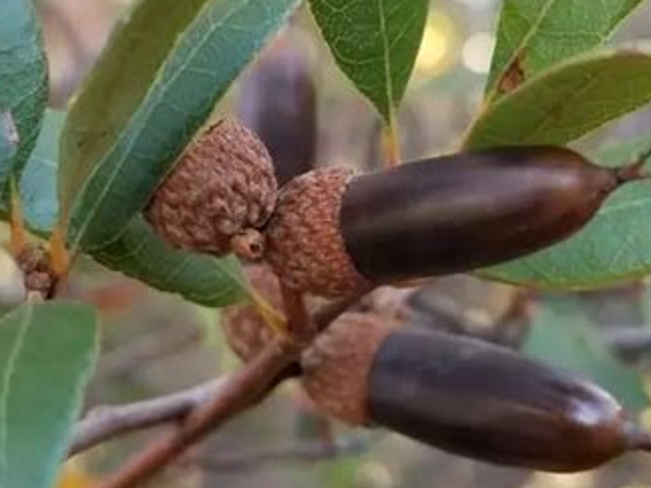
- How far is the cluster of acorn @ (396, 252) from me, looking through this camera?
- about 20.5 centimetres
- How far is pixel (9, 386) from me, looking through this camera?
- about 19.3 centimetres
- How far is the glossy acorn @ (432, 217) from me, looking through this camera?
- about 20.2 centimetres
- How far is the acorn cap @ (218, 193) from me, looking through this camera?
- about 21.3 centimetres
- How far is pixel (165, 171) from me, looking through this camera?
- about 21.3 centimetres
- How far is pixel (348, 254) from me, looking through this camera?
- about 21.0 centimetres
